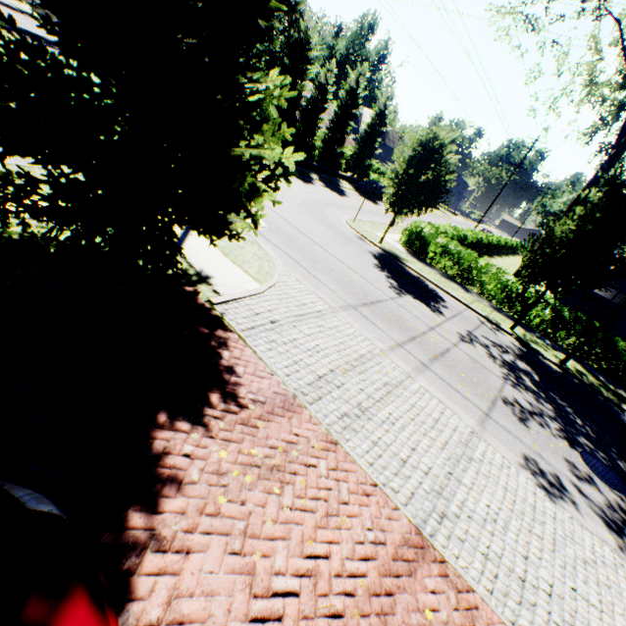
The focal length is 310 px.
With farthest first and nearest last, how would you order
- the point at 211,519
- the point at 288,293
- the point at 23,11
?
the point at 23,11 → the point at 288,293 → the point at 211,519

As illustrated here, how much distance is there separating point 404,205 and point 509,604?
15786 mm

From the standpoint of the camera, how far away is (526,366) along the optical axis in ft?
38.8

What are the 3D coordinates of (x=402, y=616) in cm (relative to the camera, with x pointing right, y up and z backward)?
(97, -327, -339)

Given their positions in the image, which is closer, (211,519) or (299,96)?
(211,519)

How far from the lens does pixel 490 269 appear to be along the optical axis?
58.6ft

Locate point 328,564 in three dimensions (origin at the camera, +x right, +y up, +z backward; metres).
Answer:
(0.16, -2.76, -3.45)

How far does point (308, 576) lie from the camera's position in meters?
3.25

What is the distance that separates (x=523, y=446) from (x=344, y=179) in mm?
36292

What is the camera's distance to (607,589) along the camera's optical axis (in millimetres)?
4957

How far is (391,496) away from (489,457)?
2915 millimetres

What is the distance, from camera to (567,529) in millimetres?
5691

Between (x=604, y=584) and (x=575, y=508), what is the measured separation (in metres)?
1.45

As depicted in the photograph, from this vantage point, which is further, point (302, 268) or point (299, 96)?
point (299, 96)

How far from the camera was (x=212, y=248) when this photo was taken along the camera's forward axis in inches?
350

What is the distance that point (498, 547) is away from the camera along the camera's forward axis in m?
4.78

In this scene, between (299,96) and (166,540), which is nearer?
(166,540)

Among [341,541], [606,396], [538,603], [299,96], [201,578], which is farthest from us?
[299,96]

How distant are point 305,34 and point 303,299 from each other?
1092 inches

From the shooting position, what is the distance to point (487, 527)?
4.99m

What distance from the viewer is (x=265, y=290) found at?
821 cm

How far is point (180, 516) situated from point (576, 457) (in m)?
9.40

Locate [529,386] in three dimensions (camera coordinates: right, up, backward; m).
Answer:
(7.16, -2.41, -10.41)
